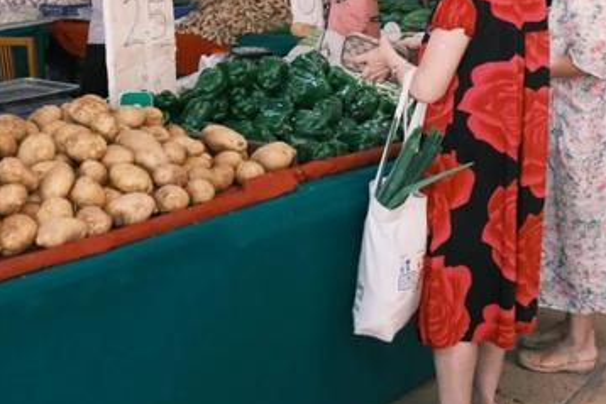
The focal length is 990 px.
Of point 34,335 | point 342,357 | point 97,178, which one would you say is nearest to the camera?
point 34,335

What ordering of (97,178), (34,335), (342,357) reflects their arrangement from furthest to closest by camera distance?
1. (342,357)
2. (97,178)
3. (34,335)

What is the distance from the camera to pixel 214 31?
19.8 ft

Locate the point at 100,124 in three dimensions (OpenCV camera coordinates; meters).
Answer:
(-0.51, -0.20, 2.52)

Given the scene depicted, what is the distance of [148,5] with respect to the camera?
3.08m

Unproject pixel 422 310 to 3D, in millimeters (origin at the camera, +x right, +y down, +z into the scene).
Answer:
(314, 284, 2629)

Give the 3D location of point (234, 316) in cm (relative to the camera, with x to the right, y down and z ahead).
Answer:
(-16, 27, 240)

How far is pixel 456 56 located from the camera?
7.77ft

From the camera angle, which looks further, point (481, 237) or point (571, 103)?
point (571, 103)

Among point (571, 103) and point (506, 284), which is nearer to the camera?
point (506, 284)

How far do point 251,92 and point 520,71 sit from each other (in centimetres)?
96

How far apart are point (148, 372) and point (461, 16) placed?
1.10 meters

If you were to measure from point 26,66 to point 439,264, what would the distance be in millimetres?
4855

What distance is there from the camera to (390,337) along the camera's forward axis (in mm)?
2588

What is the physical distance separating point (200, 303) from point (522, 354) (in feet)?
5.54

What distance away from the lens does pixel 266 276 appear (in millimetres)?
2470

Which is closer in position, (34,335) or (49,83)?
(34,335)

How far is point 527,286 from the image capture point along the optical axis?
2.66 meters

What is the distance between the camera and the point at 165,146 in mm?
2541

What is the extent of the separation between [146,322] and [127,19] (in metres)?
1.19

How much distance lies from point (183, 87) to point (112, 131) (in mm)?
782

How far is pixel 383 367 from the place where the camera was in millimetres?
3067

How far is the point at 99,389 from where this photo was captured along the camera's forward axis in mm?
2098
